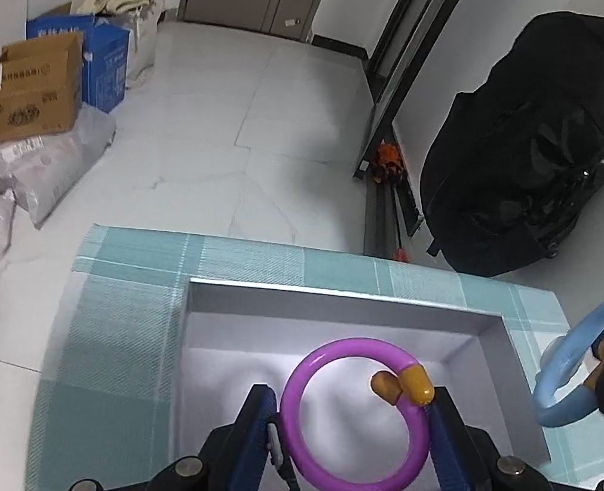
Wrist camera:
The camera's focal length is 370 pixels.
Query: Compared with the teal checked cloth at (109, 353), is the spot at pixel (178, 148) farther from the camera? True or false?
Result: True
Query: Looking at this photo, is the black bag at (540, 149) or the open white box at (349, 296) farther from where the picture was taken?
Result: The black bag
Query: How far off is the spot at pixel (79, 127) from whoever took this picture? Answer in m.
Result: Roughly 0.810 m
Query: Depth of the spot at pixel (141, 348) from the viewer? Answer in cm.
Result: Roughly 18.9 cm
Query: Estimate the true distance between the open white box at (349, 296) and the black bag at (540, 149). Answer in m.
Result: Roughly 0.363 m
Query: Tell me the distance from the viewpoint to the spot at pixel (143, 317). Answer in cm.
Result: Roughly 20.3 cm
